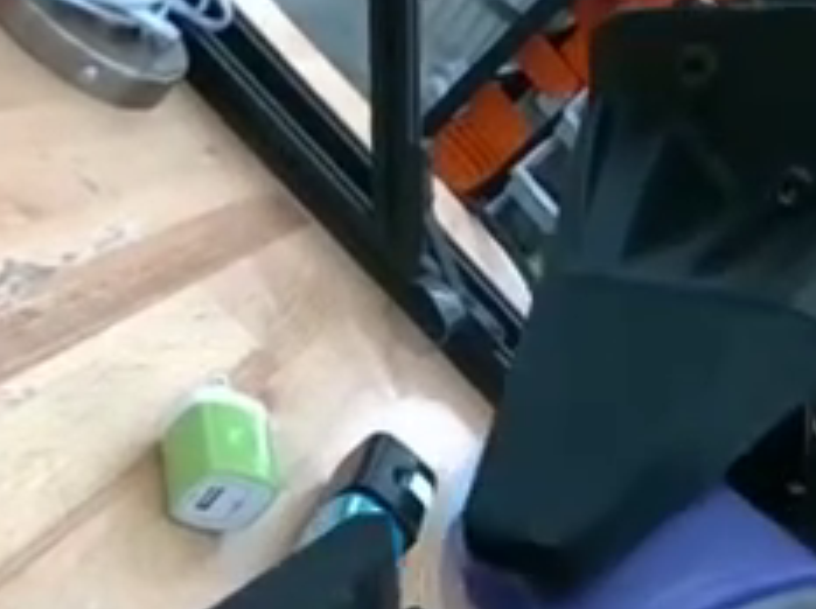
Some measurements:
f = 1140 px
Imagine arms parked at each side of the frame. Which arm, left or right, would need to stretch more to reach the adapter?
Answer:
right
Rotate the picture 90 degrees anticlockwise: which edge, bottom or top, is the adapter now closer to?
Answer:
bottom
